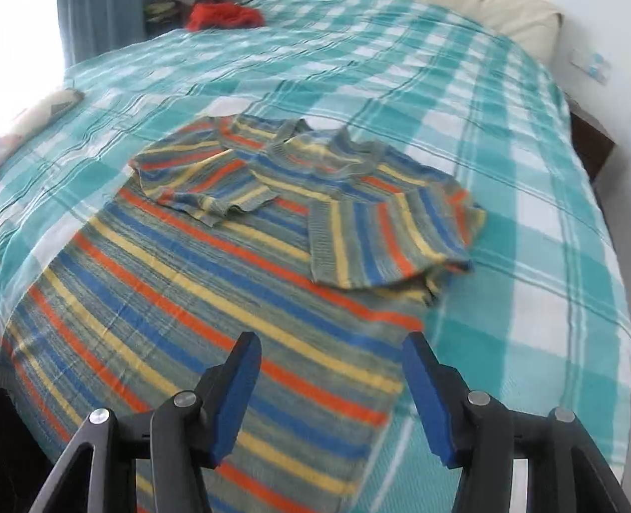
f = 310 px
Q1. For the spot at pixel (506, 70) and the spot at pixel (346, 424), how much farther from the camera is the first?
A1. Looks like 692 millimeters.

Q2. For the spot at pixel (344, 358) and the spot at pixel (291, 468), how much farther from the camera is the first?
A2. Looks like 53 millimeters.

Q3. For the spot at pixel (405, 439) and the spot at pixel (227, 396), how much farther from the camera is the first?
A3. Looks like 108 millimeters.

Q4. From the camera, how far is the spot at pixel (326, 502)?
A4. Depth: 155 millimeters.

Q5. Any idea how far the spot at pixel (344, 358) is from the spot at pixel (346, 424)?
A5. Somewhere around 51 millimeters.

